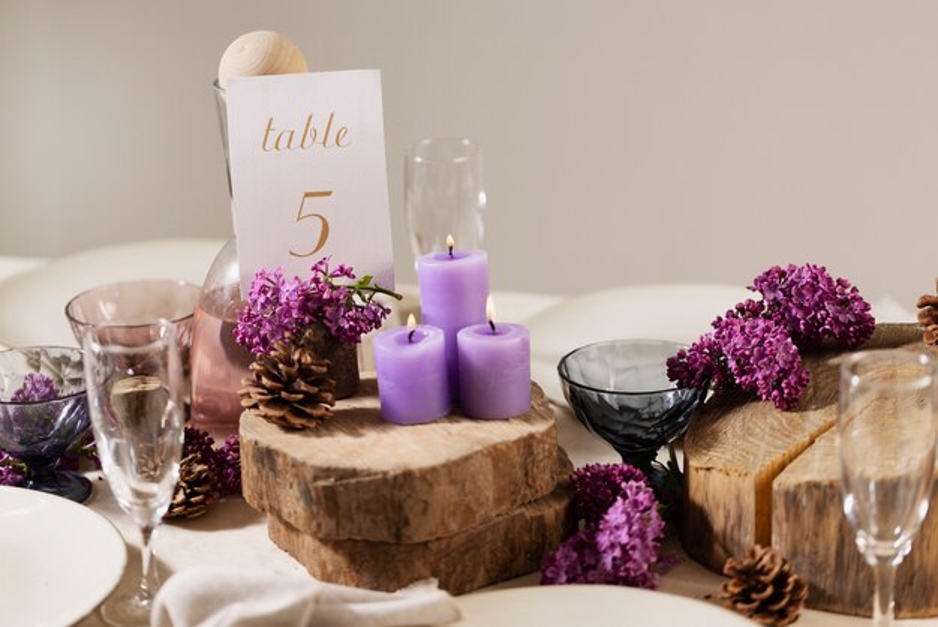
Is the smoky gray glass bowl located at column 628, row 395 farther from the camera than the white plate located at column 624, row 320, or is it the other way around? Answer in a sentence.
In terms of distance to the camera, between the smoky gray glass bowl located at column 628, row 395 and the white plate located at column 624, row 320 the larger belongs to the white plate.
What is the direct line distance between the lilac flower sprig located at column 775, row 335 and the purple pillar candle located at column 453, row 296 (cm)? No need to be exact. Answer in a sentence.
Going straight from the lilac flower sprig located at column 775, row 335 to the purple pillar candle located at column 453, row 296 covers 23 centimeters.
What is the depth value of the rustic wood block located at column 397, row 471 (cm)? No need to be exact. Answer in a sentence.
The estimated depth of the rustic wood block located at column 397, row 471 from the camera is 133 centimeters.
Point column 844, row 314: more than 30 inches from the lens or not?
Yes
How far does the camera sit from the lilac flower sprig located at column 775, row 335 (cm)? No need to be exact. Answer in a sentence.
The distance between the lens and the lilac flower sprig located at column 775, row 335 is 143 centimeters.
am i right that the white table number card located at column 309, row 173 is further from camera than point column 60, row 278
No
